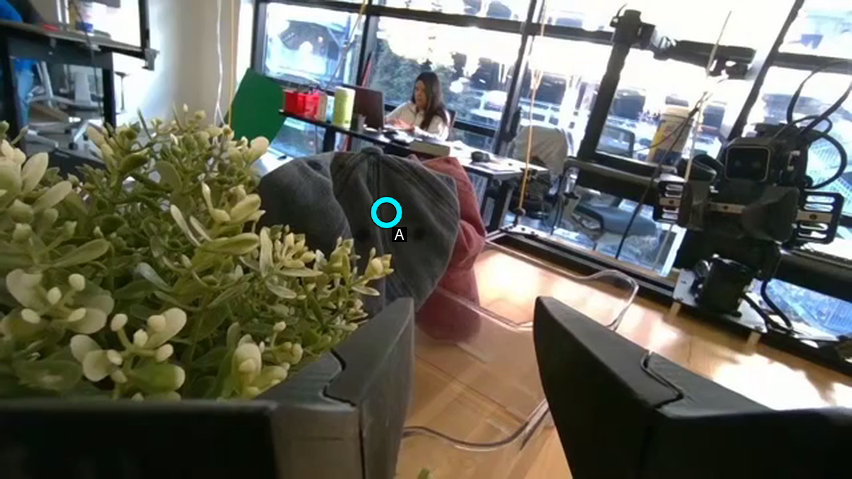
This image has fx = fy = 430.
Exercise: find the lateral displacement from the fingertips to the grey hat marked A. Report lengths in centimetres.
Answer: Left 4.2cm.
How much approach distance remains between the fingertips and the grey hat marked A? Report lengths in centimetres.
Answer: 20.0cm.
